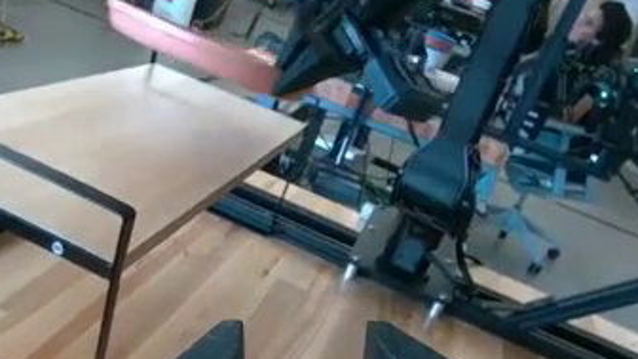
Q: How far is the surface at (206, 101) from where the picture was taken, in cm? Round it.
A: 65 cm
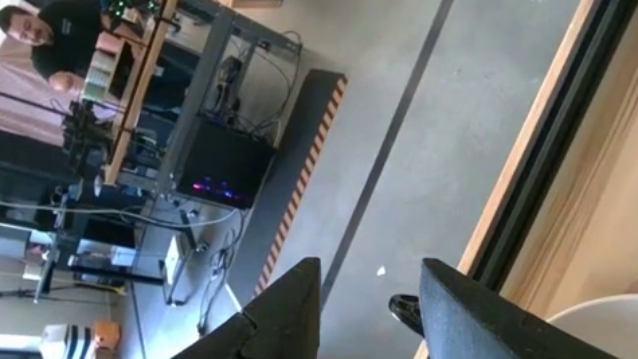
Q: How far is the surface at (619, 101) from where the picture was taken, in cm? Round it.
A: 29 cm
